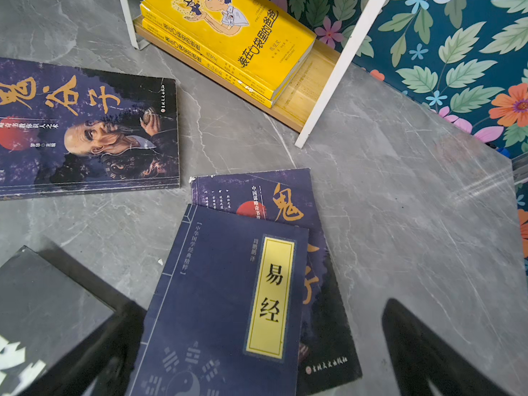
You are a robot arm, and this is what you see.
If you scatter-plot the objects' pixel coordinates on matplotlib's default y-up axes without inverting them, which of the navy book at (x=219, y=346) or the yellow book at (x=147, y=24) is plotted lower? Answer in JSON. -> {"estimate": "the yellow book"}
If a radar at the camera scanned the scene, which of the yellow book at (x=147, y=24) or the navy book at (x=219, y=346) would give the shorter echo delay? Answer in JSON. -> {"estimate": "the navy book"}
